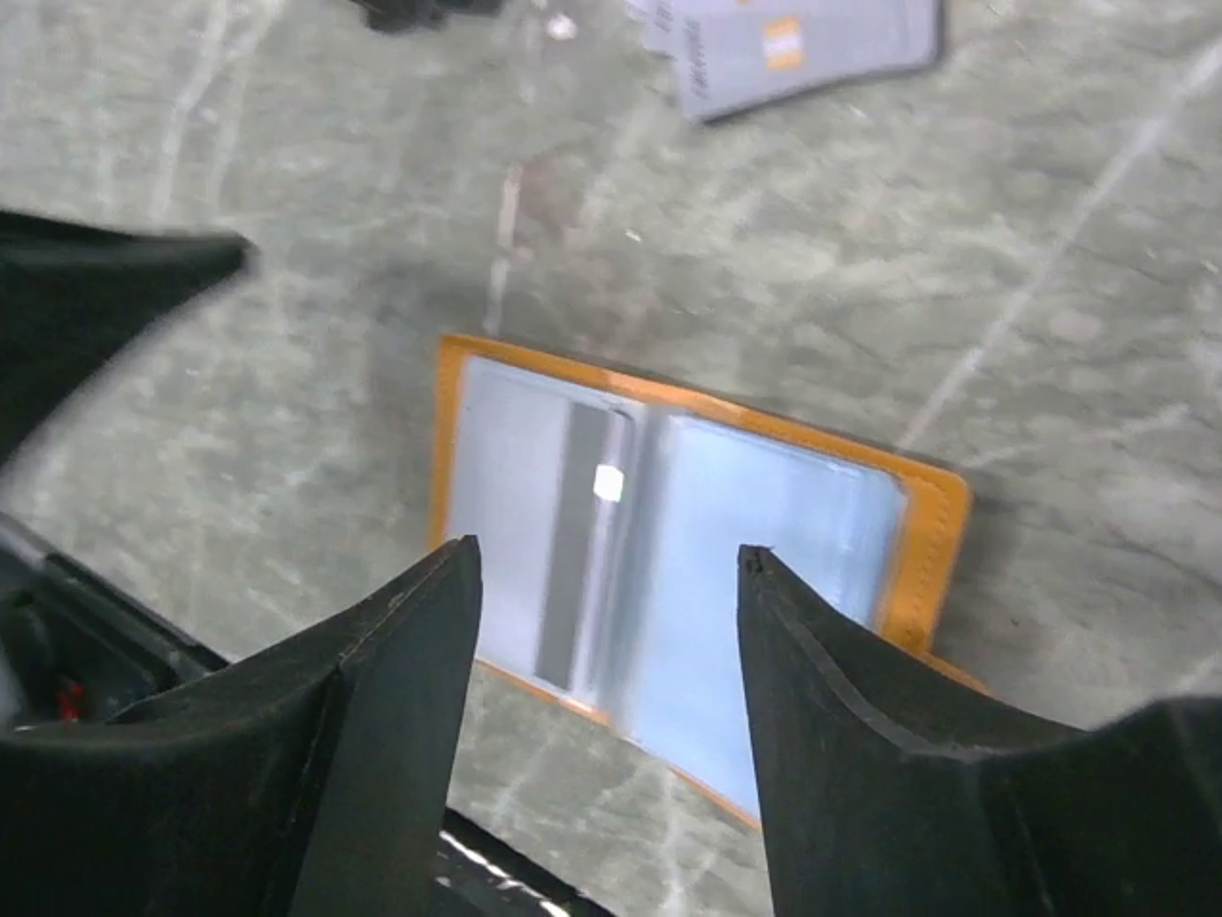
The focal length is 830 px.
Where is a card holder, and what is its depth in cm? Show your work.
Location: (611, 476)
Edge pixels: (630, 741), (736, 406)
Size in the image = √((736 - 630)² + (741 - 406)²) = 351 px
Physical size ≈ 9.9 cm
Depth = focal length × physical size / size in the image = 830 × 9.9 / 351 = 23.4 cm
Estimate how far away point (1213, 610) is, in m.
0.168
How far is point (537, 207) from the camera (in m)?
0.237
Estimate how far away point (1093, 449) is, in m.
0.175
